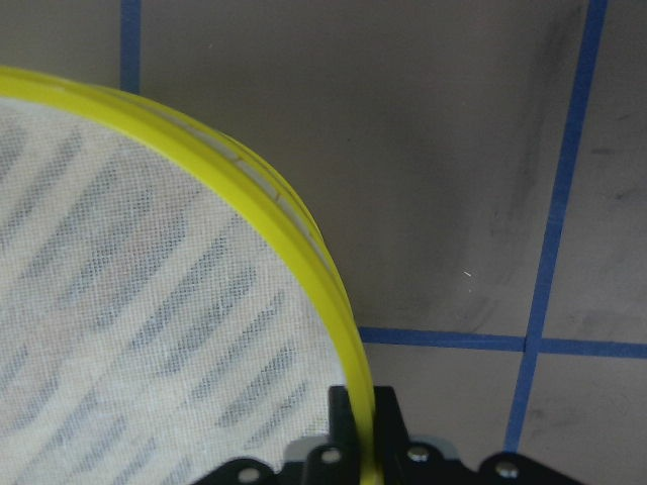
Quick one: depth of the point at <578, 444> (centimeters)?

Depth: 30.5 centimeters.

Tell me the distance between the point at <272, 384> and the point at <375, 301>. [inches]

4.6 inches

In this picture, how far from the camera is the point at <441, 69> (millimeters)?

The camera is 248 millimeters from the point at <441, 69>.

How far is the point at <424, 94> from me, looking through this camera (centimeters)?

I'd say 25.1 centimeters.

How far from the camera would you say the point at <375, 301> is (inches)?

10.9 inches, roughly.

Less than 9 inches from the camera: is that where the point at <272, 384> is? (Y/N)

Y

